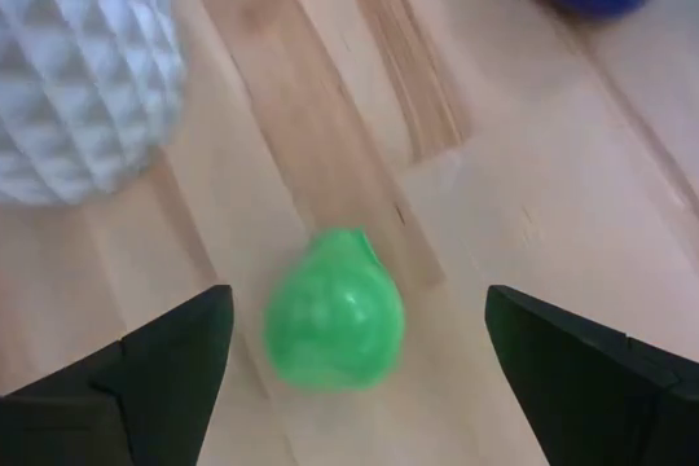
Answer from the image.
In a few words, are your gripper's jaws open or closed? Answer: They are open.
In the image, to point at the rounded toy fruit at (334,328), up or down for the end effector? Answer: Down.
Along the line the hand is pointing, how far ahead of the fingertips does the rounded toy fruit at (334,328) lie? Answer: Approximately 1.6 cm.
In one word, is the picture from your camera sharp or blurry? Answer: Blurry
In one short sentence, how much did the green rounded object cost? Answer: I can't tell its price from the photo.
how should the end effector move to reach the spot at (43,89), relative to itself Answer: Left 9.7 cm / up 5.1 cm / forward 3.7 cm.
